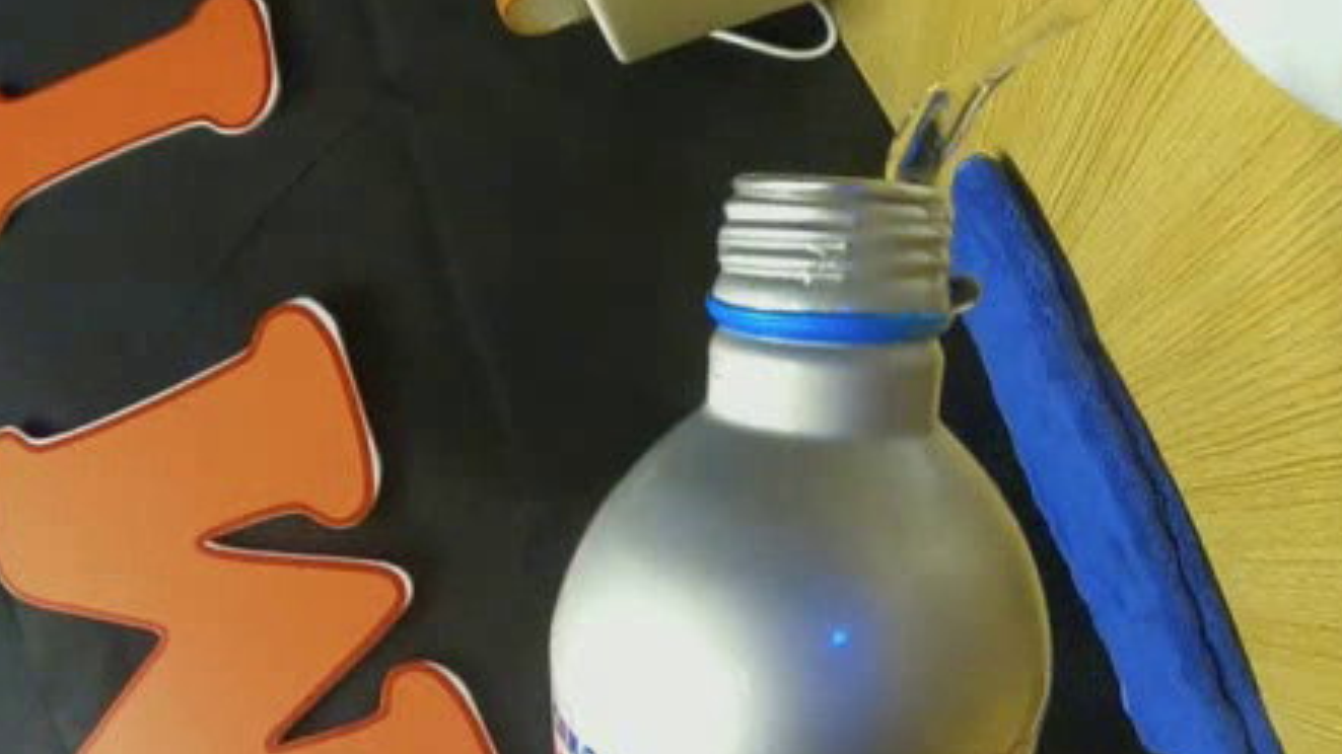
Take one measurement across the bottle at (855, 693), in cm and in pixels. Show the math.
Physical size ≈ 5.2 cm
Edges: (552, 693), (1045, 693)
Size in the image = 1045 - 552 = 493 px
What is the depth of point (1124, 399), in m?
0.415
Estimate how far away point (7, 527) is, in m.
0.525
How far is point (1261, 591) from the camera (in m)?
0.353
